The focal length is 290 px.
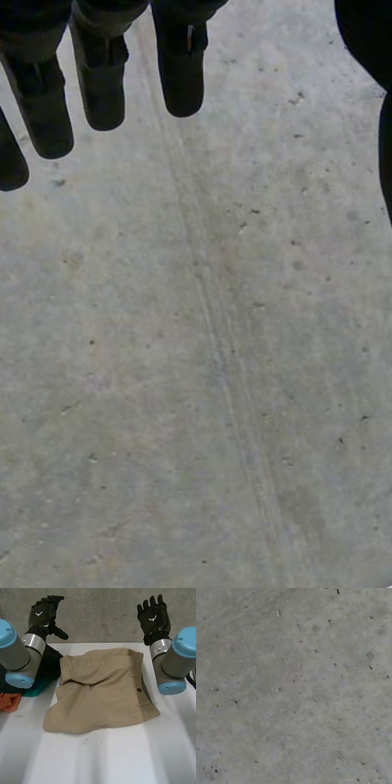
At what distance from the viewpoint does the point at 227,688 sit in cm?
50.9

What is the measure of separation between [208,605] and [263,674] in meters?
0.160

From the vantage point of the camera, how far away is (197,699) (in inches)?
20.07

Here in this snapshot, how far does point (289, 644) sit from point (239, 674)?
0.328ft

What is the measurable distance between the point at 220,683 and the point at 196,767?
14.5cm

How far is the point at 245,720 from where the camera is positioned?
50.1 cm

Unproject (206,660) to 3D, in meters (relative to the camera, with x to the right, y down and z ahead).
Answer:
(-0.153, -0.045, 0.515)

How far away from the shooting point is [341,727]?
49.1 centimetres

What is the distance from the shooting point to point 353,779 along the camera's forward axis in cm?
48.2

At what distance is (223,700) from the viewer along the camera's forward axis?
0.507 meters

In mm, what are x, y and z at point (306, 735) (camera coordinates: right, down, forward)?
(21, 82, 493)

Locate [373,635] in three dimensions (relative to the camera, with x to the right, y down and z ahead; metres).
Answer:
(0.139, -0.089, 0.503)

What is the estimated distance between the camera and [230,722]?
19.78 inches

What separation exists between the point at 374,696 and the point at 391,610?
6.15 inches

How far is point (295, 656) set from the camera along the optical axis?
1.662 ft

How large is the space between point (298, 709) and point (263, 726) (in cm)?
6.4

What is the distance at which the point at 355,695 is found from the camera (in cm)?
49.4

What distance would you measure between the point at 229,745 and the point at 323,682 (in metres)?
0.190
